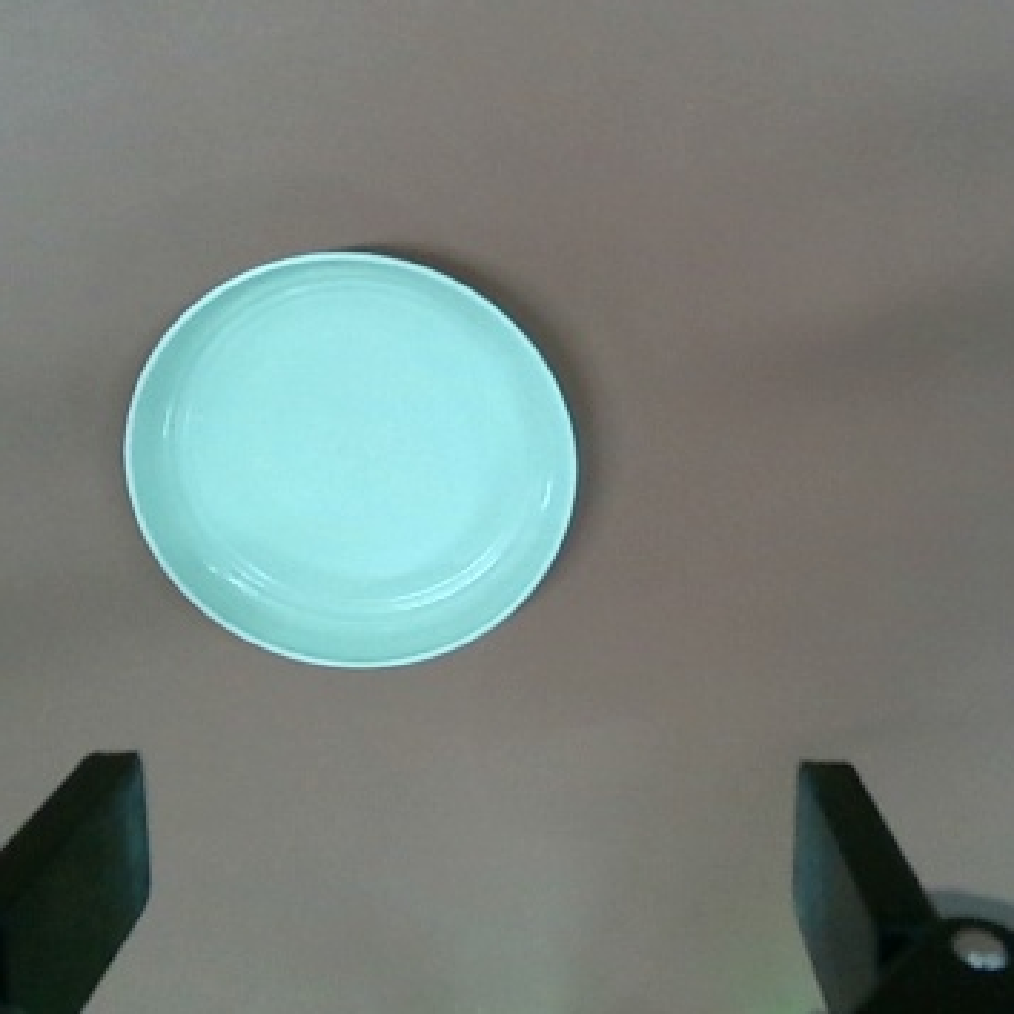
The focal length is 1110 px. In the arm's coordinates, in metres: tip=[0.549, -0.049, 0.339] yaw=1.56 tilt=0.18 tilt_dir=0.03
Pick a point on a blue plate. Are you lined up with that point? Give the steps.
Blue plate: at (353, 471)
Spot straight below the gripper: (513, 291)
Offset right in the image ~ -0.075 m
Offset up in the image ~ -0.083 m
Image right, in the arm's axes = (cos(yaw), sin(yaw)) = (cos(1.56), sin(1.56)) = (0.011, 1.000)
Image up, in the arm's axes = (-sin(yaw), cos(yaw)) = (-1.000, 0.011)
Move = offset right * image right + offset up * image up = -0.075 * (0.011, 1.000) + (-0.083) * (-1.000, 0.011) = (0.082, -0.076) m
Goal = tip + move = (0.549, -0.049) + (0.082, -0.076) = (0.631, -0.125) m
Distance to move = sqrt(0.082**2 + (-0.076)**2) = 0.112 m
Lined up (within 0.02 m)? 0.112 >= 0.02, so no
